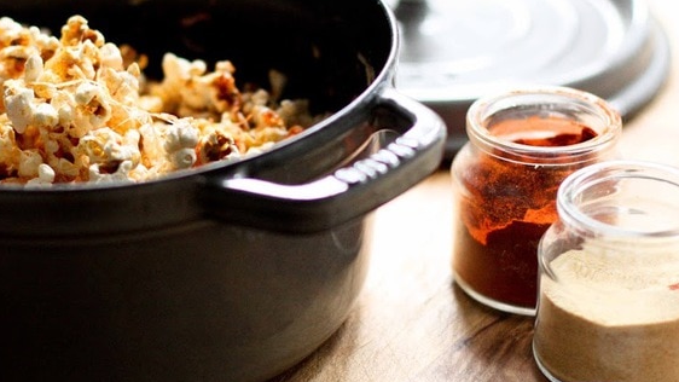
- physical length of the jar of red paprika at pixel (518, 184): 3 in.
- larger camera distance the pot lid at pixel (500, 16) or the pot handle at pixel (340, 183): The pot lid.
